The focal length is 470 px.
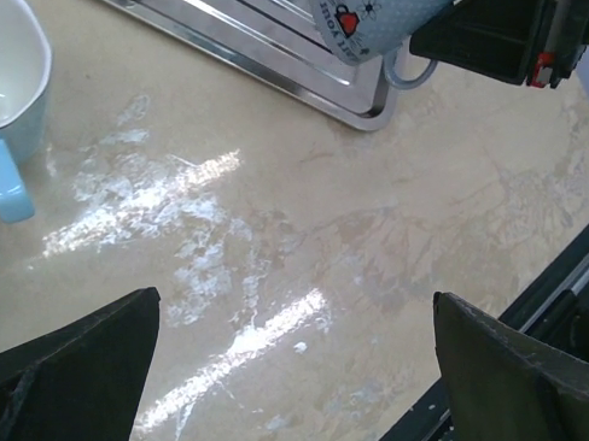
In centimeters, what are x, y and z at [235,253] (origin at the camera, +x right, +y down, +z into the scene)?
(-4.4, 2.5, 36.4)

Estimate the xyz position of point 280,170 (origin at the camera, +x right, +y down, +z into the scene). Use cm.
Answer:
(-1.1, -4.1, 39.1)

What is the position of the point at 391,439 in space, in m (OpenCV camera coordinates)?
(0.083, 0.187, 0.396)

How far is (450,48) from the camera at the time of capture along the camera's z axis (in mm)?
297

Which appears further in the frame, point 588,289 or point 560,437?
point 588,289

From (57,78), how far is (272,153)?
0.532 feet

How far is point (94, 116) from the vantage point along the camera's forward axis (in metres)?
0.34

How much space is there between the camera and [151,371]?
1.068 ft

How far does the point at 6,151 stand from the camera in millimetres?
220

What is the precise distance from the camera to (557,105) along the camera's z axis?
57.0cm

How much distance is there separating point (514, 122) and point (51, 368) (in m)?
0.55

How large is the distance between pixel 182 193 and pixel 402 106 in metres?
0.23

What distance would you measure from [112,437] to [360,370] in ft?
1.00

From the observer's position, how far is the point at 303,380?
0.37 meters

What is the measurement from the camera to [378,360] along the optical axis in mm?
403

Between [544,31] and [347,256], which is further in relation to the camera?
[347,256]

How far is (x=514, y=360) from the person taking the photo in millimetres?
86

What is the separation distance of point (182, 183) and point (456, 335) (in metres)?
0.27

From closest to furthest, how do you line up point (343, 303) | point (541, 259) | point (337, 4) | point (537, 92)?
point (337, 4) < point (343, 303) < point (541, 259) < point (537, 92)

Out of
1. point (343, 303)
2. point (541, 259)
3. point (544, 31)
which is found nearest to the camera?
point (544, 31)

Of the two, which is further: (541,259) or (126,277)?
(541,259)

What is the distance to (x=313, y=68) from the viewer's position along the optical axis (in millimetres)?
419

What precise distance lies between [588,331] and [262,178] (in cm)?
38.7
